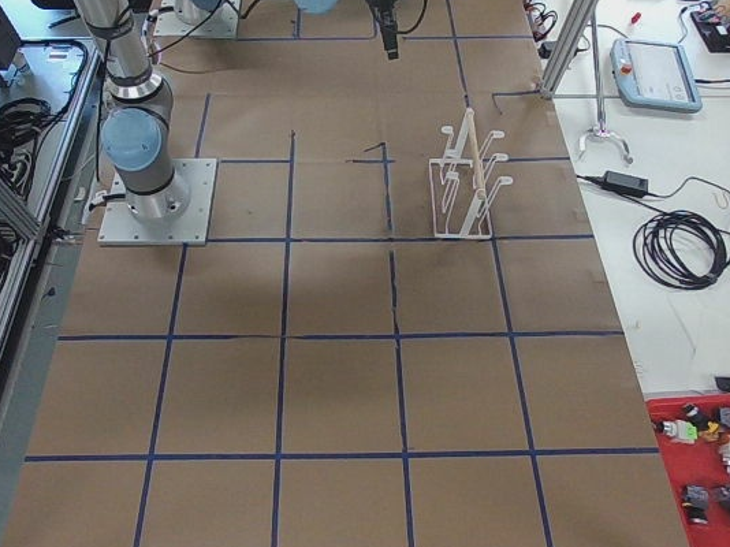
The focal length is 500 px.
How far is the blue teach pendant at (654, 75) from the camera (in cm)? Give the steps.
Edge pixels: (615, 75), (692, 75)
Real size ≈ 22.7 cm
Size in pixels = 692 − 615 = 77 px
Depth = focal length × real size / size in pixels = 500 × 22.7 / 77 = 147.4 cm
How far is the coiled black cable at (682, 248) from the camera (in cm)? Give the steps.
Edge pixels: (651, 217), (713, 279)
Real size ≈ 20.2 cm
Size in pixels = √((713 − 651)² + (279 − 217)²) = 88 px
Depth = focal length × real size / size in pixels = 500 × 20.2 / 88 = 114.8 cm
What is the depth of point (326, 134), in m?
1.343
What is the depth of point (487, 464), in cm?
93.3
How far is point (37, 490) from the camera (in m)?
0.917
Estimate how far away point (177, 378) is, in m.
1.023
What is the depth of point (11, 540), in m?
0.877
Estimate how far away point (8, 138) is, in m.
2.173
